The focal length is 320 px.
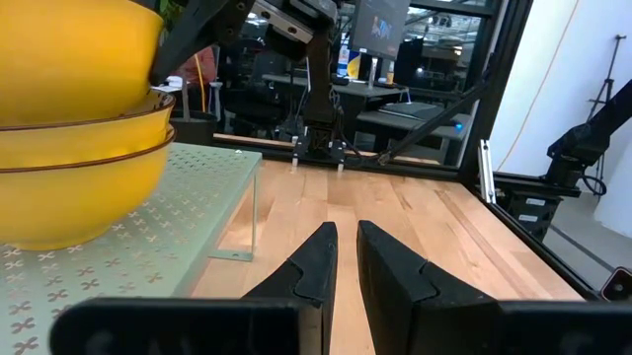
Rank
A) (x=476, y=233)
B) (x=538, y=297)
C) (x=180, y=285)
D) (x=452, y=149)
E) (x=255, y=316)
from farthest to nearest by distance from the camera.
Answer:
(x=452, y=149), (x=476, y=233), (x=538, y=297), (x=180, y=285), (x=255, y=316)

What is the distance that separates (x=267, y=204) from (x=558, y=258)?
48.3 cm

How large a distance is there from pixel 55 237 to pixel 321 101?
0.58 metres

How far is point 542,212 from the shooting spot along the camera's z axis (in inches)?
29.01

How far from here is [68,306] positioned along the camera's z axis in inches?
5.02

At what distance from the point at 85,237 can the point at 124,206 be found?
25 mm

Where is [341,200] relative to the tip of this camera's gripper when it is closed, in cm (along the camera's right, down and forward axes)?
(3.2, 1.8, 48.7)

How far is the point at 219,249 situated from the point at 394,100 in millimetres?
1125

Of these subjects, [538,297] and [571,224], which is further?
[571,224]

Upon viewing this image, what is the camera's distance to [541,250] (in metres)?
0.53

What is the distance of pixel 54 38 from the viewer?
125 millimetres

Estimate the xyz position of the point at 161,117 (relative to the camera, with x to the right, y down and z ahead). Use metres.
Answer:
(-0.081, -0.032, 0.163)

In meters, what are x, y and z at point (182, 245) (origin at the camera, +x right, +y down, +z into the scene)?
(-0.074, 0.035, 0.173)

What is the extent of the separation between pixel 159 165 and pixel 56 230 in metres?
0.05

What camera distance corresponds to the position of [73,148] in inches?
5.09

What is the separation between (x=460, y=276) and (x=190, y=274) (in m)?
0.38

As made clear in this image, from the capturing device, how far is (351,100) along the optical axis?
1044 mm

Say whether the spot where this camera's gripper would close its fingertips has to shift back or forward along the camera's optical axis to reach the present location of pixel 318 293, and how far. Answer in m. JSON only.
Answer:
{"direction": "back", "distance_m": 0.050}

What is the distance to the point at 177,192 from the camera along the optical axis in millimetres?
232

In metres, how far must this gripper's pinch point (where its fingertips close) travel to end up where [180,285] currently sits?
0.09

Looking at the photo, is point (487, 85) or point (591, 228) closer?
point (487, 85)

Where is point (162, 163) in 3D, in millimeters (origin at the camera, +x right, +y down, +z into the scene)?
(-88, -10, 179)

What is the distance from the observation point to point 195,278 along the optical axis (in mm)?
164

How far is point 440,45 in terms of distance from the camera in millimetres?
3208

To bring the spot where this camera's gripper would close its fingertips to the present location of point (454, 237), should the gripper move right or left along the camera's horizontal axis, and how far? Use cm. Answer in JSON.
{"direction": "right", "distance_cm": 21.3}

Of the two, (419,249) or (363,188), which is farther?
(363,188)

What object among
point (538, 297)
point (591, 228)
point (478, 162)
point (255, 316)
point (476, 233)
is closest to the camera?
point (255, 316)
